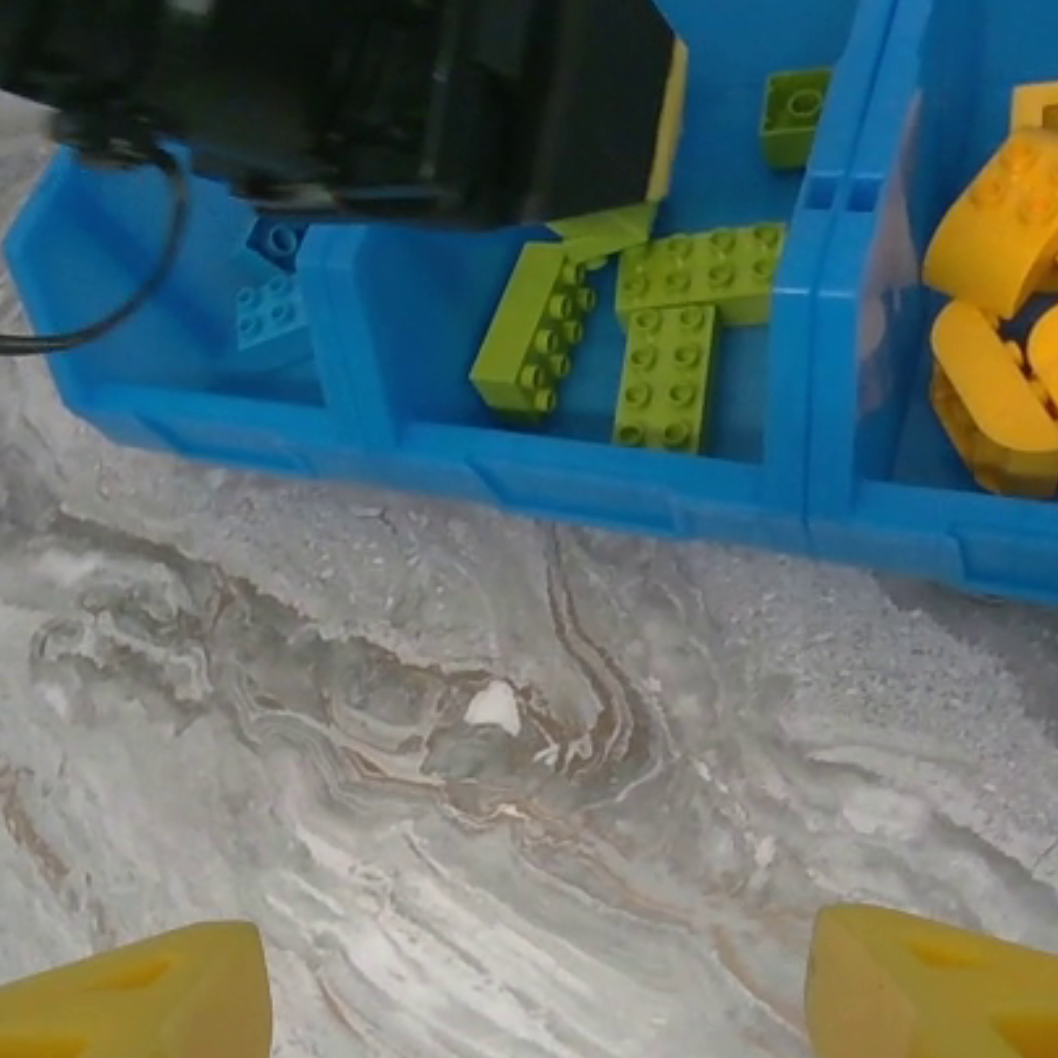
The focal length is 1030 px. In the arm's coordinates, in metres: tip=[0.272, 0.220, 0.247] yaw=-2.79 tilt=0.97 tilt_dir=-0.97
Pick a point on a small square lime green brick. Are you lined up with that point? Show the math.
Small square lime green brick: at (669, 344)
Spot straight below the gripper: (818, 1055)
Offset right in the image ≈ -0.014 m
Offset up in the image ≈ 0.234 m
Image right, in the arm's axes = (cos(yaw), sin(yaw)) = (cos(-2.79), sin(-2.79)) = (-0.939, -0.344)
Image up, in the arm's axes = (-sin(yaw), cos(yaw)) = (0.344, -0.939)
Move = offset right · image right + offset up · image up = -0.014 · (-0.939, -0.344) + 0.234 · (0.344, -0.939) = (0.094, -0.215) m
New position = tip + move = (0.272, 0.220) + (0.094, -0.215) = (0.366, 0.005) m
Distance to move = √(0.094² + (-0.215)²) = 0.235 m
Lined up (within 0.02 m)? 0.235 ≥ 0.02, so no
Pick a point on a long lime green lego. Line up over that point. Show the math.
Long lime green lego: at (606, 234)
Spot straight below the gripper: (818, 1055)
Offset right in the image ≈ -0.029 m
Offset up in the image ≈ 0.275 m
Image right, in the arm's axes = (cos(yaw), sin(yaw)) = (cos(-2.79), sin(-2.79)) = (-0.939, -0.344)
Image up, in the arm's axes = (-sin(yaw), cos(yaw)) = (0.344, -0.939)
Move = offset right · image right + offset up · image up = -0.029 · (-0.939, -0.344) + 0.275 · (0.344, -0.939) = (0.122, -0.248) m
New position = tip + move = (0.272, 0.220) + (0.122, -0.248) = (0.394, -0.028) m
Distance to move = √(0.122² + (-0.248)²) = 0.276 m
Lined up already (within 0.02 m)? 0.276 ≥ 0.02, so no
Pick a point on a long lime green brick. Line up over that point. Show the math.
Long lime green brick: at (525, 362)
Spot straight below the gripper: (818, 1055)
Offset right in the image ≈ -0.065 m
Offset up in the image ≈ 0.234 m
Image right, in the arm's axes = (cos(yaw), sin(yaw)) = (cos(-2.79), sin(-2.79)) = (-0.939, -0.344)
Image up, in the arm's axes = (-sin(yaw), cos(yaw)) = (0.344, -0.939)
Move = offset right · image right + offset up · image up = -0.065 · (-0.939, -0.344) + 0.234 · (0.344, -0.939) = (0.142, -0.197) m
New position = tip + move = (0.272, 0.220) + (0.142, -0.197) = (0.414, 0.023) m
Distance to move = √(0.142² + (-0.197)²) = 0.243 m
Lined up already (within 0.02 m)? 0.243 ≥ 0.02, so no
